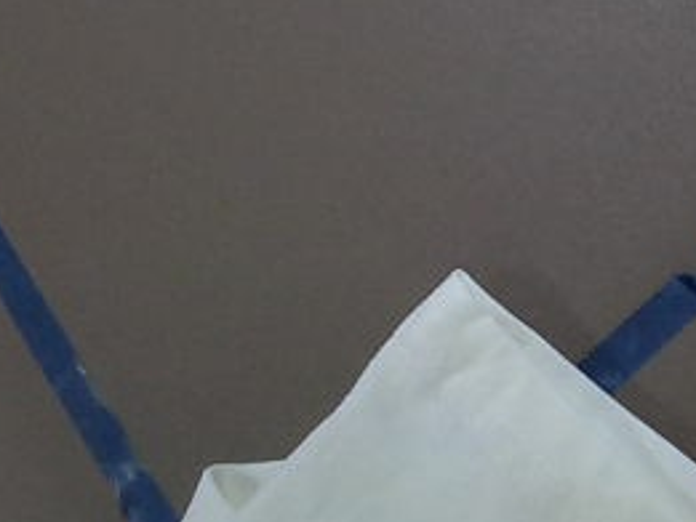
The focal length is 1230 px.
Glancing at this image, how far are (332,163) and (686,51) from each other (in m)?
0.091

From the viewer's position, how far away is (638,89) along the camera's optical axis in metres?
0.274

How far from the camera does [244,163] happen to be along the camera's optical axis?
319 mm

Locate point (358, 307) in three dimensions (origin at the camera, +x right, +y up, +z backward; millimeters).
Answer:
(3, -11, -291)

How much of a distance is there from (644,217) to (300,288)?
3.35 inches

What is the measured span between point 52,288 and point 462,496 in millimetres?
132

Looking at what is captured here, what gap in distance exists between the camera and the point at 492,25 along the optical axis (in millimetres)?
297

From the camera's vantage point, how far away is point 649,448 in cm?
24.6

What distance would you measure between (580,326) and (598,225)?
23mm

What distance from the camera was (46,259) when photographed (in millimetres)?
339

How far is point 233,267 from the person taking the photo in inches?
12.24

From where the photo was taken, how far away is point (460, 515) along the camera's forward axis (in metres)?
0.259

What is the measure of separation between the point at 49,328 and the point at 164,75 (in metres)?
0.073

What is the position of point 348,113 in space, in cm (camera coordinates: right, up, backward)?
(0.0, 3.7, -30.9)

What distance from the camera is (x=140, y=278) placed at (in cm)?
32.3

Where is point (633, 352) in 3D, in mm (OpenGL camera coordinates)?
(60, -20, -256)

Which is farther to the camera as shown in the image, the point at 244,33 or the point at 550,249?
the point at 244,33

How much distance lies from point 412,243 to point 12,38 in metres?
0.152

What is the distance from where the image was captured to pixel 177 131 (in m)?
0.332
